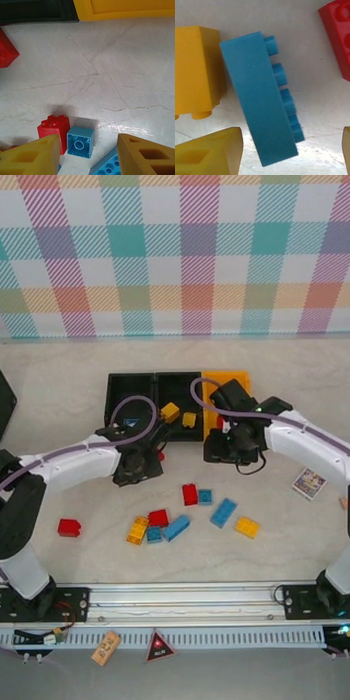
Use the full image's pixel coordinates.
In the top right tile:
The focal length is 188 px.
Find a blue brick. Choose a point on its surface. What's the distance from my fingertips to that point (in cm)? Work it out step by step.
Where the fingertips would meet: at (292, 137), depth ≈ 9.3 cm
Blue brick: at (262, 99), depth ≈ 8.7 cm
Forward = object depth - fingertip depth = 8.7 - 9.3 = -0.6 cm
Right of the fingertips ≈ -1.4 cm
Down from the fingertips ≈ -2.0 cm
Distance = sqrt(forward^2 + right^2 + down^2) = sqrt((-0.6)^2 + (-1.4)^2 + (-2.0)^2) = 2.5 cm
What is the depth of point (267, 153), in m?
0.09
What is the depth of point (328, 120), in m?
0.13
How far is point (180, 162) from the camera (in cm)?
6.7
